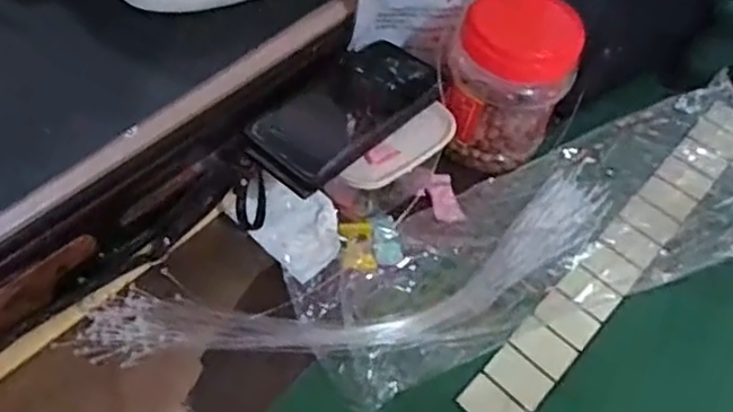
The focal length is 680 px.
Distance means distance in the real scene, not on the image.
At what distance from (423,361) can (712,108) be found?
376 mm

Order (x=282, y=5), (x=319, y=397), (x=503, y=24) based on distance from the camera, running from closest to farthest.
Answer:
(x=319, y=397) → (x=503, y=24) → (x=282, y=5)

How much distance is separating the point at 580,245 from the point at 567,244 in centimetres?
1.1

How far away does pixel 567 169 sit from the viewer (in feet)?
1.971

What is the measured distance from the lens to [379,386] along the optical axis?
18.95 inches

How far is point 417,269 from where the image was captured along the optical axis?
538mm

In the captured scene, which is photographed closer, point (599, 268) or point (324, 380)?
point (324, 380)

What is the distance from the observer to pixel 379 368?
484 millimetres

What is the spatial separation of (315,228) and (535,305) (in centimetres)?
16.9

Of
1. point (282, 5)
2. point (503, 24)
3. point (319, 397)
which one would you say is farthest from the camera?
point (282, 5)

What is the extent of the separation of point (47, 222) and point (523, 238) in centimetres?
35.9

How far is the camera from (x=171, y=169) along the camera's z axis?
50.1 cm

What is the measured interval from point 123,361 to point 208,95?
0.201 meters

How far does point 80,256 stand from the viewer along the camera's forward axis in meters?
0.489

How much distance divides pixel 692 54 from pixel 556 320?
361 millimetres

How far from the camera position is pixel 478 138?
1.930ft

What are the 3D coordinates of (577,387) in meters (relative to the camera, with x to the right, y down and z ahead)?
(0.140, 0.122, 0.524)

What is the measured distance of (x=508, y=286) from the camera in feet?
1.765

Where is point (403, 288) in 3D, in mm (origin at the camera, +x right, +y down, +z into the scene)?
(23, 59, 529)

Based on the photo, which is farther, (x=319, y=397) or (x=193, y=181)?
(x=193, y=181)

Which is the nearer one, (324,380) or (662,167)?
(324,380)

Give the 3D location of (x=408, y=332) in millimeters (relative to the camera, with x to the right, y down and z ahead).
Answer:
(26, 87, 509)

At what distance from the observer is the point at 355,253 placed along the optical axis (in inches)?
21.16
